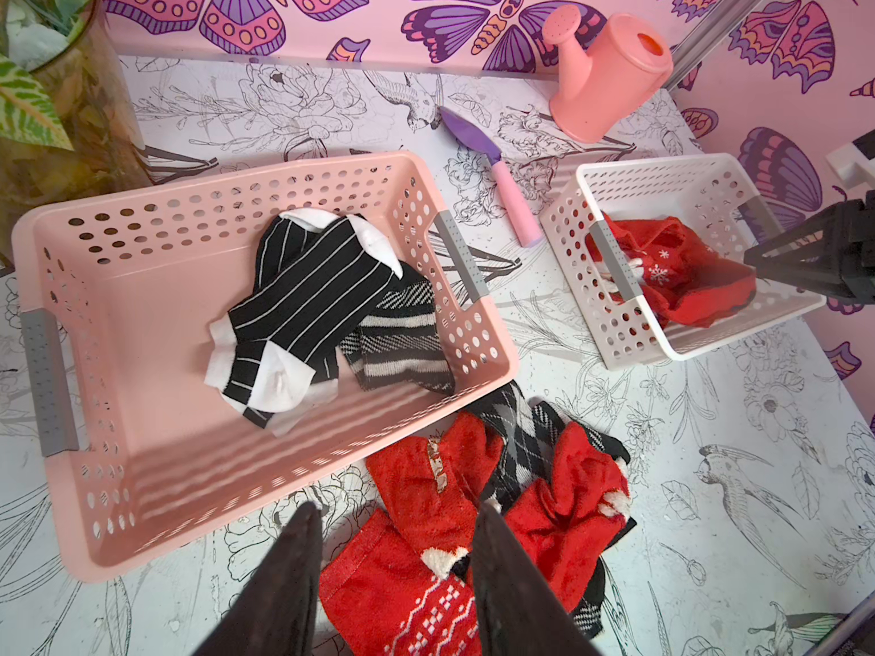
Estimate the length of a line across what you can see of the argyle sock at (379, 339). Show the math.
True size: about 9.2 cm
Opposite edges: (339, 349), (436, 326)
Size in pixels = sqrt((436 - 339)^2 + (349 - 326)^2) = 100 px
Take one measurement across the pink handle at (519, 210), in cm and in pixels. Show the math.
True size: about 10.4 cm
Opposite edges: (498, 161), (534, 244)
Size in pixels = sqrt((534 - 498)^2 + (244 - 161)^2) = 90 px
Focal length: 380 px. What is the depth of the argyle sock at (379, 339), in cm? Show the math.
Distance = focal length * true size / size in pixels = 380 * 9.2 / 100 = 35.0 cm
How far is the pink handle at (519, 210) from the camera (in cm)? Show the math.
Distance = focal length * true size / size in pixels = 380 * 10.4 / 90 = 43.9 cm
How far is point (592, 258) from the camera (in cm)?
41.2
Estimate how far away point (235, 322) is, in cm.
31.7
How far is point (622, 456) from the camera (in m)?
0.37
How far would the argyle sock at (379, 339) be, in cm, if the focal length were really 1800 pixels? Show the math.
Distance = focal length * true size / size in pixels = 1800 * 9.2 / 100 = 165.6 cm
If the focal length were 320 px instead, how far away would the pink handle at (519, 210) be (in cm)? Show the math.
Distance = focal length * true size / size in pixels = 320 * 10.4 / 90 = 37.0 cm
